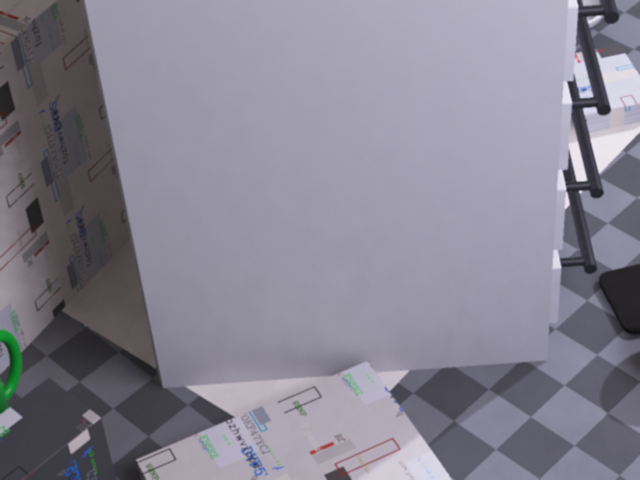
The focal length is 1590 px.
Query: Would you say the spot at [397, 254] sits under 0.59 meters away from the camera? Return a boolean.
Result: False
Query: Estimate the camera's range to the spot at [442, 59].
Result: Maybe 1.09 meters.
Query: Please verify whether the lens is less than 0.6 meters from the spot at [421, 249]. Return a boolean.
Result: False
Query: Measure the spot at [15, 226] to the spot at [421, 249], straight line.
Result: approx 0.33 meters
